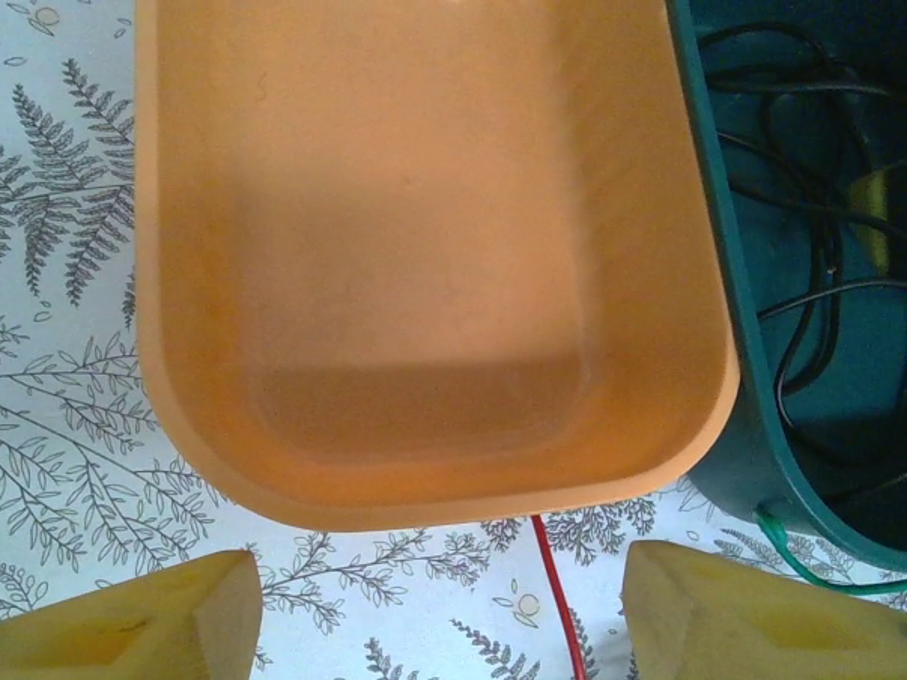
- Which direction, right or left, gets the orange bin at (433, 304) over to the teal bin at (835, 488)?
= right
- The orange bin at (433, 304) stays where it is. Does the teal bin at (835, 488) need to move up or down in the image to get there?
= up
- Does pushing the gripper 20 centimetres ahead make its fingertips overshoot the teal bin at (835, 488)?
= yes
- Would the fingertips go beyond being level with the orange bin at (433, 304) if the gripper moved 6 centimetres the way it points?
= no
